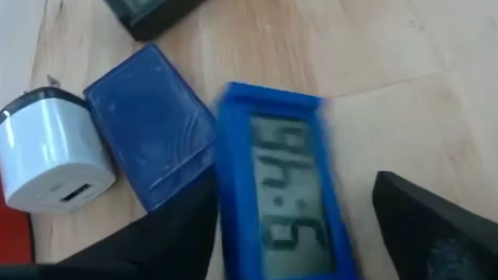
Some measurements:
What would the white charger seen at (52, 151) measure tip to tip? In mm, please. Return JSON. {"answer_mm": 44}
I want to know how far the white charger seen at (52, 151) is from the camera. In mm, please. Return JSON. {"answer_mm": 110}
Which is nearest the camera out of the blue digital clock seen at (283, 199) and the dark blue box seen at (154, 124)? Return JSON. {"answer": "blue digital clock"}
